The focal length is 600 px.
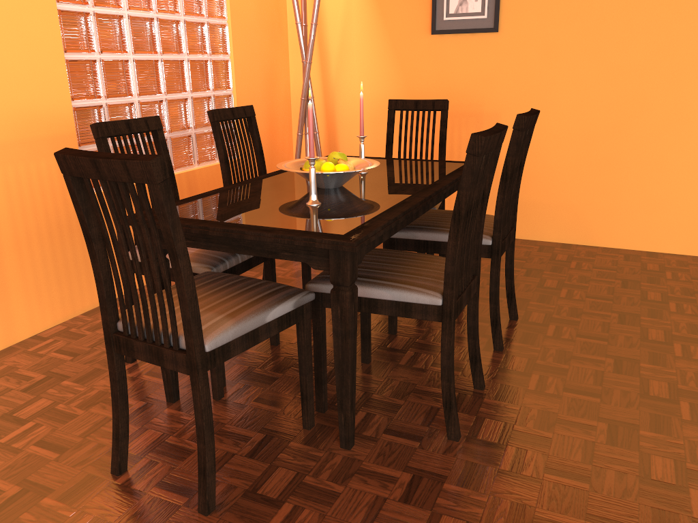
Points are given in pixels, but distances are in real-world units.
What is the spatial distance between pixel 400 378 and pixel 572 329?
76 cm

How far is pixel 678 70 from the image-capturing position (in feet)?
9.45

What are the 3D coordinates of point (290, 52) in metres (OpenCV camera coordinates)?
(-0.36, -1.28, 3.70)

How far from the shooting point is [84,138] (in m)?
2.42

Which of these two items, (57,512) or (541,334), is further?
(541,334)

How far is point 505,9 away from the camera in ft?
10.2

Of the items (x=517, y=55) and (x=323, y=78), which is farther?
(x=323, y=78)

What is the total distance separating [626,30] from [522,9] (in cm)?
51

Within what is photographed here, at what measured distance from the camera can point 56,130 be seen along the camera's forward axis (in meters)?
2.27

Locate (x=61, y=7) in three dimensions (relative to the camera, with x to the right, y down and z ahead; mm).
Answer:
(-1068, -944, 2246)

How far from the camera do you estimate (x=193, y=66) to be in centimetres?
295

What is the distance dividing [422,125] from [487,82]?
713mm

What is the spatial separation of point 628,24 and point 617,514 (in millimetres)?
2442

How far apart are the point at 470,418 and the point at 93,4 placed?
2094 millimetres

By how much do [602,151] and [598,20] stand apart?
2.10ft

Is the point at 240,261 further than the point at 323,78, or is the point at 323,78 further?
the point at 323,78

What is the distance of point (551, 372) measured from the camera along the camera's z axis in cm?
195

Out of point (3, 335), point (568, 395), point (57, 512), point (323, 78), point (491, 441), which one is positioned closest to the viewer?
point (57, 512)

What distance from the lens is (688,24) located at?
2.81 m

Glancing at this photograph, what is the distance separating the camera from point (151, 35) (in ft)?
8.80

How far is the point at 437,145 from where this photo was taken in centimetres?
348

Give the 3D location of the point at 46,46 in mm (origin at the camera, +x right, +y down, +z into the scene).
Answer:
(-1099, -782, 2197)

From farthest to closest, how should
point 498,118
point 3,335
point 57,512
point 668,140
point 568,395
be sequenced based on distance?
point 498,118
point 668,140
point 3,335
point 568,395
point 57,512
